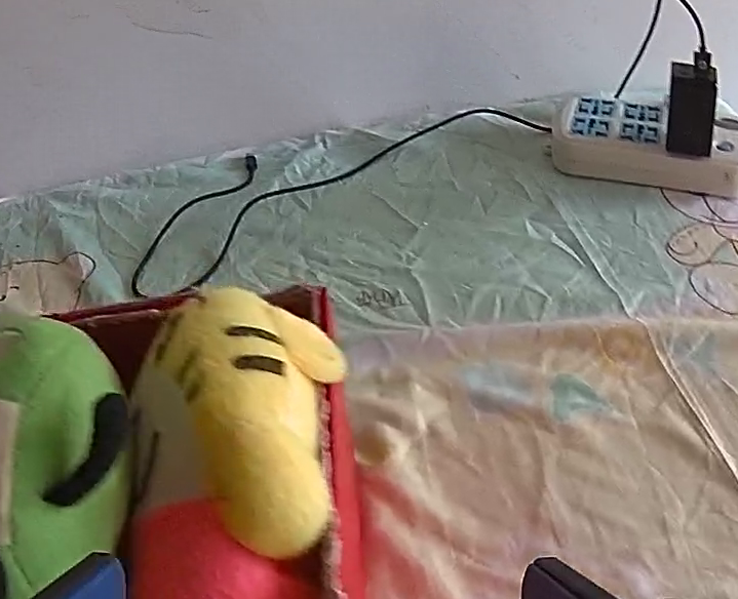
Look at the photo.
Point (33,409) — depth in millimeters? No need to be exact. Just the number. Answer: 222
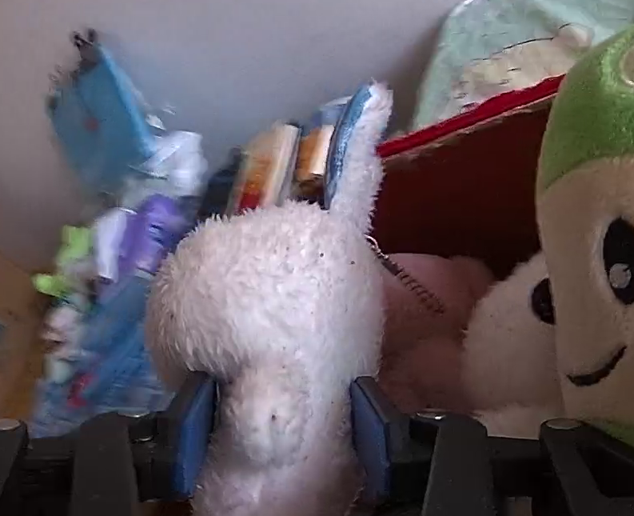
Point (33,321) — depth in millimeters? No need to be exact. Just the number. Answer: 1141
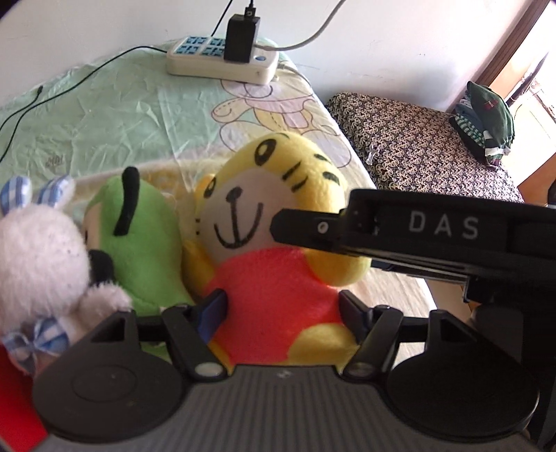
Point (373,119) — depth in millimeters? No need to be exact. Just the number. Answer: 602
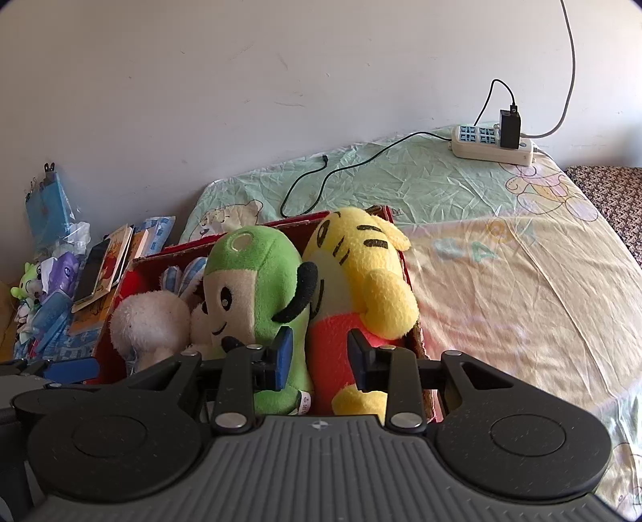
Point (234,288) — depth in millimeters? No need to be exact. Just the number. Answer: 177
